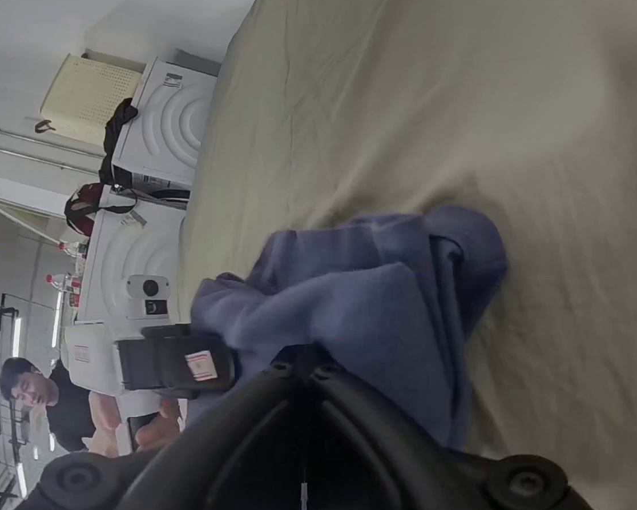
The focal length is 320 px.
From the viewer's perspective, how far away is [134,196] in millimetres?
1065

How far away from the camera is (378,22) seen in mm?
155

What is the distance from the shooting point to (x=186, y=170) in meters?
1.173

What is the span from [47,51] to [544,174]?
2.123 m

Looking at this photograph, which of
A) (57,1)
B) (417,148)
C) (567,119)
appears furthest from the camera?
(57,1)

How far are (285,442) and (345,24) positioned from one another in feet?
0.813

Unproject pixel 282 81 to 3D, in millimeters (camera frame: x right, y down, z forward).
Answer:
(-37, -182, 308)

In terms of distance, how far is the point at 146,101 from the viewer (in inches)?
43.53

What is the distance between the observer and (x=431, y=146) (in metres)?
0.115

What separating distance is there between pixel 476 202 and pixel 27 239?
402.9 cm

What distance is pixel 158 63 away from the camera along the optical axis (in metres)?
1.147

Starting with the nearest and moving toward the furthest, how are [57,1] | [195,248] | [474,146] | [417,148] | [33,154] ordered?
1. [474,146]
2. [417,148]
3. [195,248]
4. [57,1]
5. [33,154]

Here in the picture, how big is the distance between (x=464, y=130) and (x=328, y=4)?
22.5 cm

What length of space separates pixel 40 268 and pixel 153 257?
283.4cm

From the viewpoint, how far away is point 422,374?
0.307 feet

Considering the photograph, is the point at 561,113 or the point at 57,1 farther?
the point at 57,1

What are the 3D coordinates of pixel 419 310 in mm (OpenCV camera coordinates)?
(31, 17, 96)

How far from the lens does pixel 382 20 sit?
15.1cm

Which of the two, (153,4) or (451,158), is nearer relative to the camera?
(451,158)

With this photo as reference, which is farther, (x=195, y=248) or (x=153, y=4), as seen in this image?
(x=153, y=4)

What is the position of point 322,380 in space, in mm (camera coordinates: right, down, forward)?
(1, 34, 85)

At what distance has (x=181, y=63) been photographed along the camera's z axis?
52.52 inches

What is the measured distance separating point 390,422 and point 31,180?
2340 millimetres
